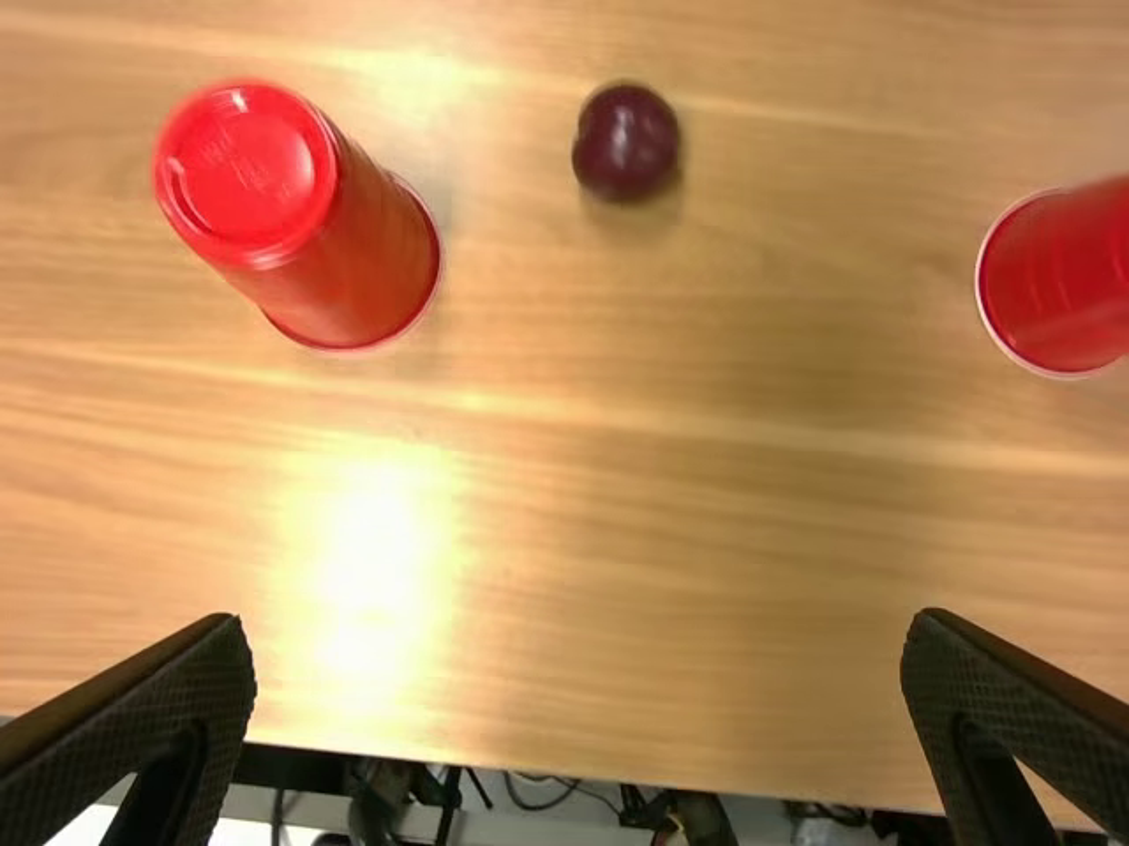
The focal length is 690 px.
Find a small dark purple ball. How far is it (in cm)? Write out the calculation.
Position in the image: (627, 143)
Edge pixels: (627, 83), (627, 203)
Span in pixels = 203 - 83 = 120 px
Actual span ≈ 5.2 cm
Distance = focal length * actual span / span in pixels = 690 * 5.2 / 120 = 29.9 cm
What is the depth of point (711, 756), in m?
0.34
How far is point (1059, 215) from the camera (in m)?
0.31
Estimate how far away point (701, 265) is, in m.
0.34
